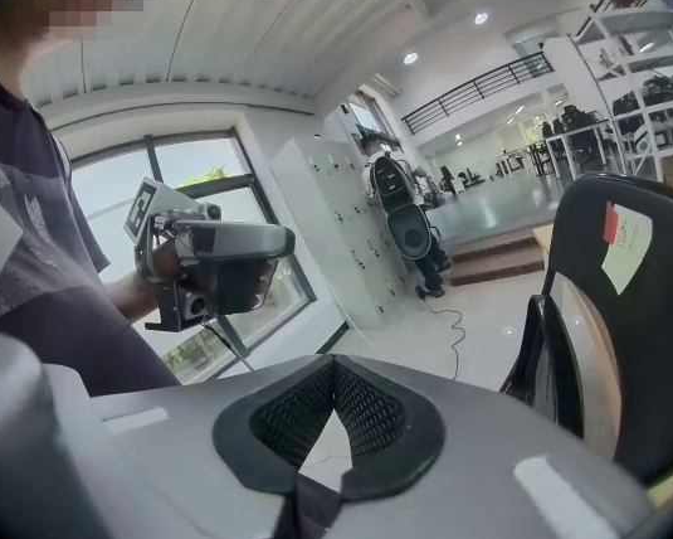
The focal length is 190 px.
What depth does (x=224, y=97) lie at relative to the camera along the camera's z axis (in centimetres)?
131.4

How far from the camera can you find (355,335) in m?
1.86

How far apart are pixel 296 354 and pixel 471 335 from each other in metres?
1.38

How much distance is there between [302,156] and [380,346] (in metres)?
1.71

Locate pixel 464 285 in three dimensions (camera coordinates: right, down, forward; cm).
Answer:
(127.8, 17.0, 169.5)

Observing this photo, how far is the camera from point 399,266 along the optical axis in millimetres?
2158

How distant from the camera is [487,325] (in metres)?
1.12

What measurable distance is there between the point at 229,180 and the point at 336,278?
57.06 inches

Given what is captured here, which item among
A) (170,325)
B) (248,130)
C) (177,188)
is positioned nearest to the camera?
(170,325)

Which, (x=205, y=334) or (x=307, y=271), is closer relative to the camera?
(x=205, y=334)

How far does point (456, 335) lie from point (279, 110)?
3001 mm

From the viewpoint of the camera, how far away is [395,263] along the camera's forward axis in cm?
210.8

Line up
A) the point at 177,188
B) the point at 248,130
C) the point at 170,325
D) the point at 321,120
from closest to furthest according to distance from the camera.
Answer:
the point at 170,325 < the point at 177,188 < the point at 248,130 < the point at 321,120

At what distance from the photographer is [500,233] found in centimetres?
175.8

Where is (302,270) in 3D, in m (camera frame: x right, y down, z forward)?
(-0.377, 0.009, 2.089)

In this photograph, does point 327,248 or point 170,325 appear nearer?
point 170,325

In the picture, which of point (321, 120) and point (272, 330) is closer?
point (272, 330)

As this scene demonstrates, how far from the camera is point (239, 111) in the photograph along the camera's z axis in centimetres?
149.2

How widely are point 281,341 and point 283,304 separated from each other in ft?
1.66

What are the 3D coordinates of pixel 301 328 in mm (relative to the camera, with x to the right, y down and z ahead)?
(-316, 530, 1671)

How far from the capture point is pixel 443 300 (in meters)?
1.67

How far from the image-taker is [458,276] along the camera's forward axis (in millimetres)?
1734

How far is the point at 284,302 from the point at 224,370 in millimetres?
889
